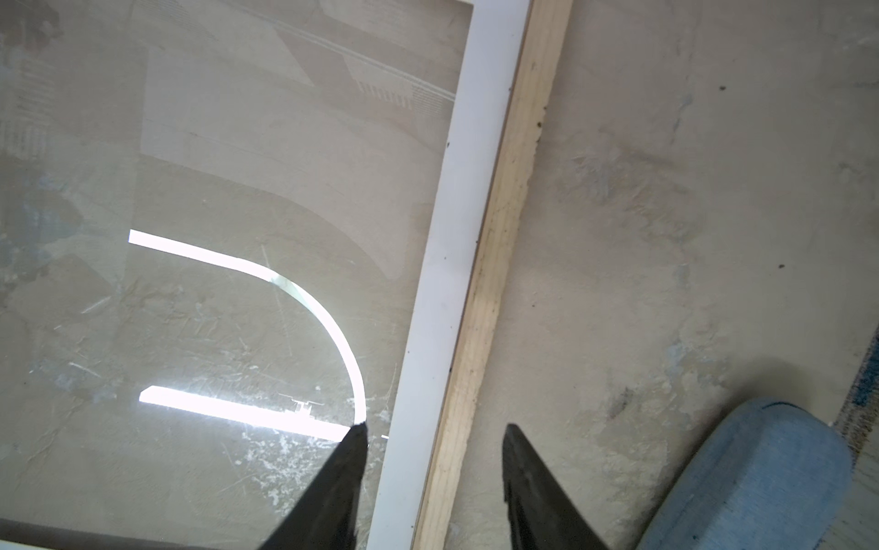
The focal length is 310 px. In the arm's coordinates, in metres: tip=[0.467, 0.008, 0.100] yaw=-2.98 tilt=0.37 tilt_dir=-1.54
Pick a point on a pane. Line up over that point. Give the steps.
Pane: pixel (239, 129)
Where the gripper would land: (424, 353)
Offset right in the picture ≈ -0.091 m
Offset up in the picture ≈ 0.110 m
Picture right, in the arm's axes = (cos(yaw), sin(yaw)) = (cos(-2.98), sin(-2.98)) = (-0.987, -0.161)
Picture up, in the arm's axes = (-sin(yaw), cos(yaw)) = (0.161, -0.987)
Move = offset right × picture right + offset up × picture up = -0.091 × (-0.987, -0.161) + 0.110 × (0.161, -0.987) = (0.108, -0.094) m
Goal = tip + move = (0.467, 0.008) + (0.108, -0.094) = (0.575, -0.086) m
Distance to move = √(0.108² + (-0.094)²) = 0.143 m
Lined up before the move (within 0.02 m)? 0.143 ≥ 0.02, so no
